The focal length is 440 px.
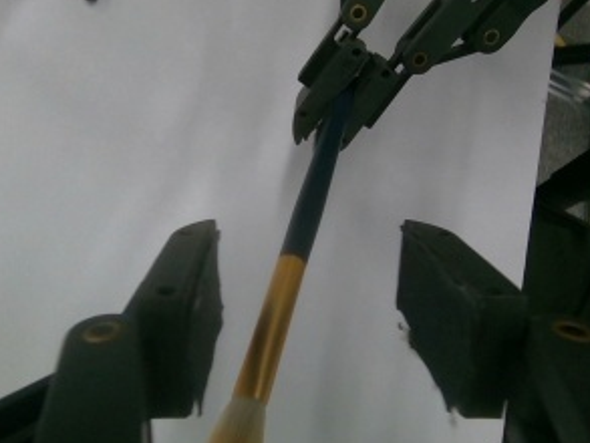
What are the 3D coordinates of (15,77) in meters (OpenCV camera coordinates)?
(-0.118, -0.061, 0.177)

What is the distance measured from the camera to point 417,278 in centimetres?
9.3

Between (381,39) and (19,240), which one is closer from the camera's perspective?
(19,240)

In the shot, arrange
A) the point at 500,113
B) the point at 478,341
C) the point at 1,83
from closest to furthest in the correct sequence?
the point at 478,341 → the point at 1,83 → the point at 500,113

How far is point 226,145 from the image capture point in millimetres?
201

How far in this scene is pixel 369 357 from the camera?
19.8cm

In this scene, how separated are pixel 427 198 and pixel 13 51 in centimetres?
20.5

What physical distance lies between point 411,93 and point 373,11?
0.372ft

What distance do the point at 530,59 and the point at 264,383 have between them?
0.921 ft

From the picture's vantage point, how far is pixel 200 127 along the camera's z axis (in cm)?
19.8

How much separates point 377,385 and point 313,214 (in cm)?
11.1

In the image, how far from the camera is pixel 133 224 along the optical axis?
17.8cm

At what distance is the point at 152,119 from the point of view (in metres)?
0.192

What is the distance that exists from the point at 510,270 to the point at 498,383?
0.181 metres

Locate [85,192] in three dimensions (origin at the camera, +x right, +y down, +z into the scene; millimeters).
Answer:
(-86, -12, 175)

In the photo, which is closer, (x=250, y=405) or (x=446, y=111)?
(x=250, y=405)

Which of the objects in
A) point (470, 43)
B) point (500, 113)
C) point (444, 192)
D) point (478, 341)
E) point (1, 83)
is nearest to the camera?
point (478, 341)

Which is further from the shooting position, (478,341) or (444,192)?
(444,192)

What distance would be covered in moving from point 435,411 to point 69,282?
6.66 inches

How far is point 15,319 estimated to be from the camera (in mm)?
155

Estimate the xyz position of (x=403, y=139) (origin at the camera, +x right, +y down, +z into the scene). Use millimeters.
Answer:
(57, -43, 235)

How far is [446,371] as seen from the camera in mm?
82

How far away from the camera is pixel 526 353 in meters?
0.069
